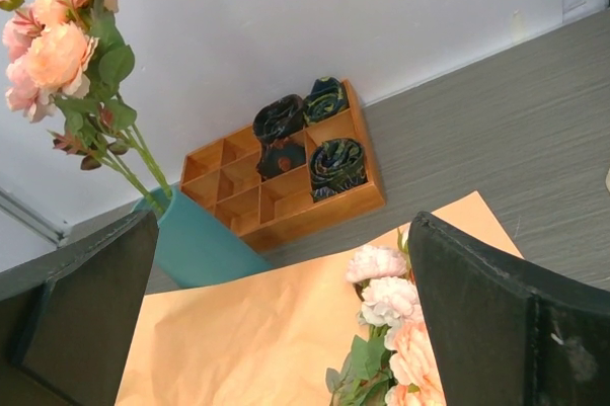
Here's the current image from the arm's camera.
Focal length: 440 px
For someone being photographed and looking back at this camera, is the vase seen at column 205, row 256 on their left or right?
Right.
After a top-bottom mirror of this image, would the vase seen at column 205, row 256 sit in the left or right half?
Left.
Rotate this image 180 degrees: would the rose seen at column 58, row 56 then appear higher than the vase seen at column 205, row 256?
No.
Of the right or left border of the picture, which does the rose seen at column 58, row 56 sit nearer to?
Left.
